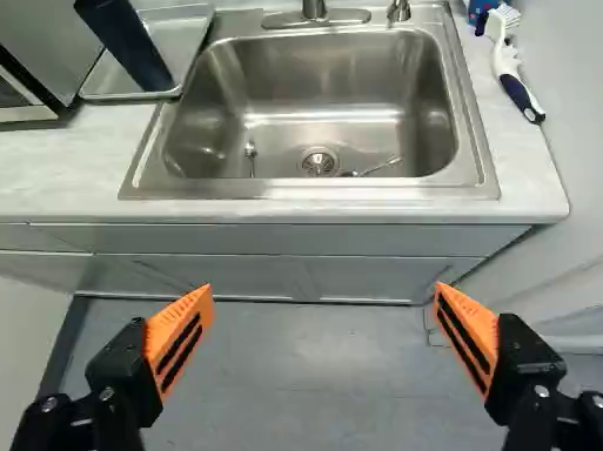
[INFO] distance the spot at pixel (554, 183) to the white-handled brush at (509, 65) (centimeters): 25.9
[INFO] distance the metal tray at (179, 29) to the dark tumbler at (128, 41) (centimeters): 25.3
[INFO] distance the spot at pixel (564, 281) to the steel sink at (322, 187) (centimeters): 39.7
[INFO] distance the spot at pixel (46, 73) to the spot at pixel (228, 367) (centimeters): 109.9
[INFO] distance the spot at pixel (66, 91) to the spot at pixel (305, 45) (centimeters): 51.4
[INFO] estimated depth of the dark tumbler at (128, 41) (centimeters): 52.9
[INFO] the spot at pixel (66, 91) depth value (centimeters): 59.0
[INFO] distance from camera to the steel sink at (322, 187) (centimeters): 46.1
